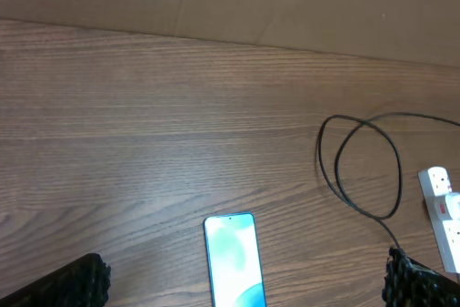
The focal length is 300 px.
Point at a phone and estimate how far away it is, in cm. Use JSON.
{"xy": [240, 305], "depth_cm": 40.7}
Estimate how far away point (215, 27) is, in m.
0.474
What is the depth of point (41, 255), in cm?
34.2
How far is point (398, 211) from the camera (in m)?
0.569
